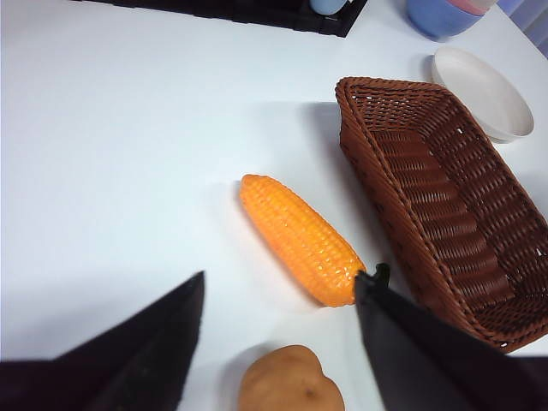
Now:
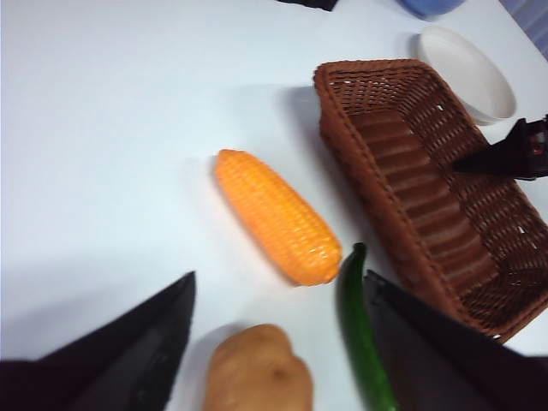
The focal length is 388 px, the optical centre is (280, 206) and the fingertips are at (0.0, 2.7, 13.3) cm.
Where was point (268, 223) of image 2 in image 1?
[293, 245]
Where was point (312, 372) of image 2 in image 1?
[341, 393]
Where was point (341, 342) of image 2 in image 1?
[368, 363]
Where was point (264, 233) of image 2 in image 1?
[289, 255]
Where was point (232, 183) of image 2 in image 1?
[257, 207]
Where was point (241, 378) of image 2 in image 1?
[274, 399]
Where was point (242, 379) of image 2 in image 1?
[275, 400]
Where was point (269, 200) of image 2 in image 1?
[293, 223]
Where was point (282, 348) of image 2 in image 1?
[312, 368]
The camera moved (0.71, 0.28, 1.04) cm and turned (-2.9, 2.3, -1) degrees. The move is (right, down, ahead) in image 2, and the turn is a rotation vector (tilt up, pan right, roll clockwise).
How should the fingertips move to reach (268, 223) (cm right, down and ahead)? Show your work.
Same point in image 1: (293, 245)
Lens distortion: small
Corrected for the turn = (293, 245) rotated by (2.9, -2.3, 1) degrees = (277, 225)
Shift in x = 277 - 268 = 9 px, too small to triangulate
Depth by eye ≈ 29.8 cm
Right of the camera = (x - centre x) × depth / focal length = (268 - 280) × 29.8 / 388 = -0.9 cm
Down from the camera = (y - centre y) × depth / focal length = (223 - 206) × 29.8 / 388 = 1.3 cm
From the fingertips = (right, down, depth) - fingertips = (-0.9, 1.3, 29.8) - (0.0, 2.7, 13.3) = (-0.9, -1.4, 16.5) cm
Between the fingers? no
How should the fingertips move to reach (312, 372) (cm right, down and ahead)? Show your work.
Same point in image 1: (341, 393)
Lens distortion: small
Corrected for the turn = (341, 393) rotated by (2.9, -2.3, 1) degrees = (321, 369)
Shift in x = 321 - 312 = 9 px, too small to triangulate
Depth by eye ≈ 29.3 cm
Right of the camera = (x - centre x) × depth / focal length = (312 - 280) × 29.3 / 388 = 2.4 cm
Down from the camera = (y - centre y) × depth / focal length = (372 - 206) × 29.3 / 388 = 12.5 cm
From the fingertips = (right, down, depth) - fingertips = (2.4, 12.5, 29.3) - (0.0, 2.7, 13.3) = (2.4, 9.8, 16.0) cm
Between the fingers? no
